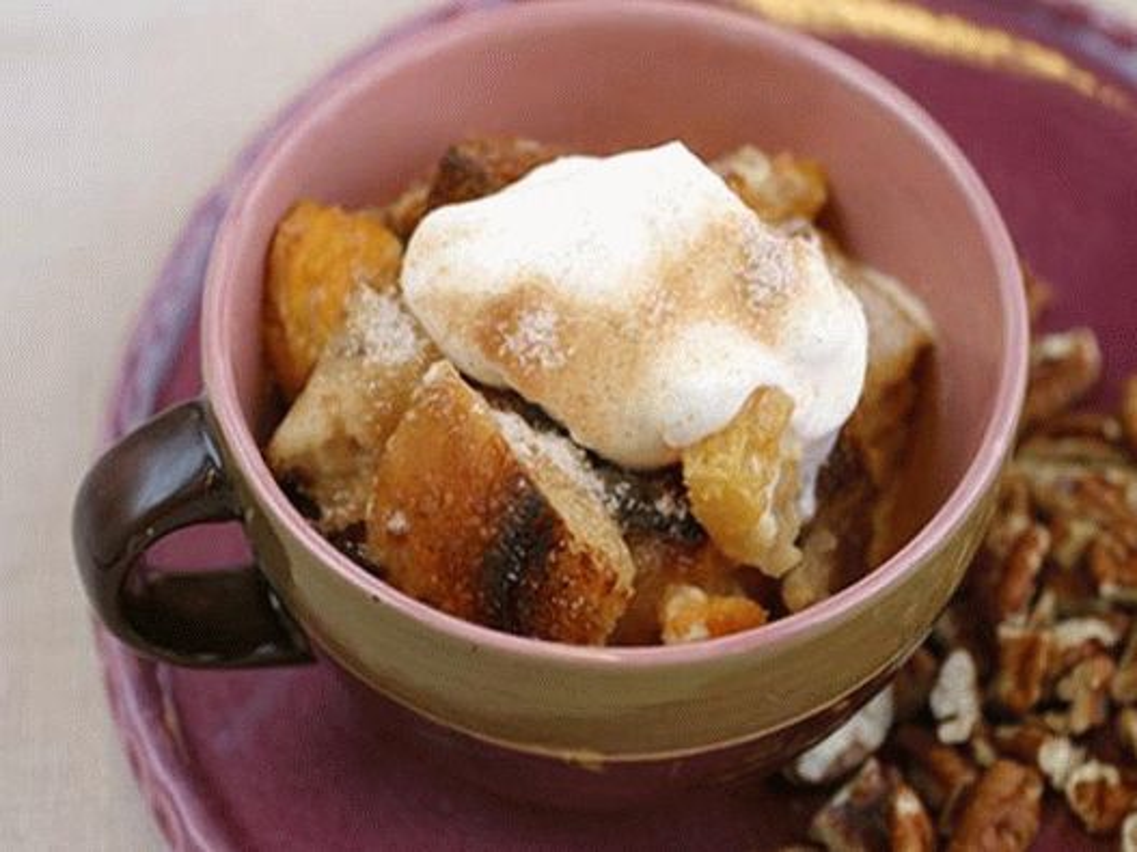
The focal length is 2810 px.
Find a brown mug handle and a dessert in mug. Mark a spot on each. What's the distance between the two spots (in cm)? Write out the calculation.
Brown mug handle: at (152, 512), depth ≈ 37.7 cm
Dessert in mug: at (594, 391), depth ≈ 37.4 cm
Offset across the image ≈ 6.2 cm
Depth offset = 37.7 − 37.4 = 0.3 cm
Total distance = √(offset across the image² + depth offset²) = √(6.2² + 0.3²) = 6.2 cm
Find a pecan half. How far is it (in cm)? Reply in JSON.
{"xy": [846, 743], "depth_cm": 41.0}
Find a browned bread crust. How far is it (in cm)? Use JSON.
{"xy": [495, 520], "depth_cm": 36.7}
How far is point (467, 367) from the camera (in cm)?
38.3
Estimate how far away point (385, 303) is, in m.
0.394
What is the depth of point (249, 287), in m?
0.400
